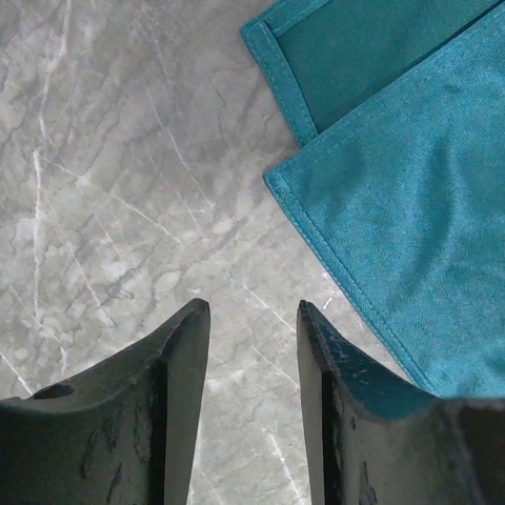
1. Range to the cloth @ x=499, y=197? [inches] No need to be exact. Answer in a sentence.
The distance from the camera to the cloth @ x=499, y=197 is 7 inches.
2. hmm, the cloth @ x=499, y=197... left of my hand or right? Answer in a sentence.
With the gripper as reference, the cloth @ x=499, y=197 sits to the right.
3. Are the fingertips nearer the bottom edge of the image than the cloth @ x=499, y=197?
Yes.
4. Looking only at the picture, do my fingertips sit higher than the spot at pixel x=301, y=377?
Yes.
